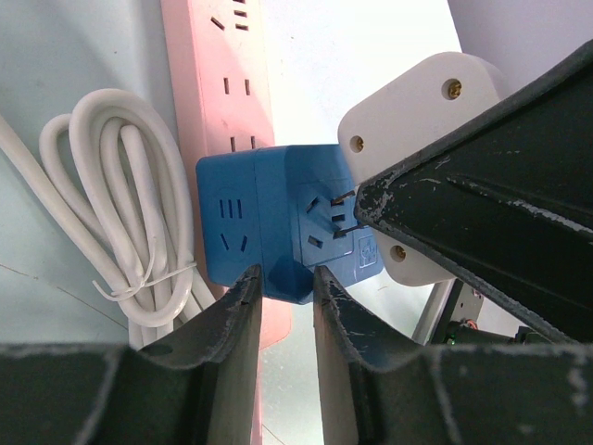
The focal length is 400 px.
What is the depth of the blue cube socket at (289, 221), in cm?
14.8
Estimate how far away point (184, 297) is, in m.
0.172
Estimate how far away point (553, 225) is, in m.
0.092
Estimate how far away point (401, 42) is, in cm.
35.6
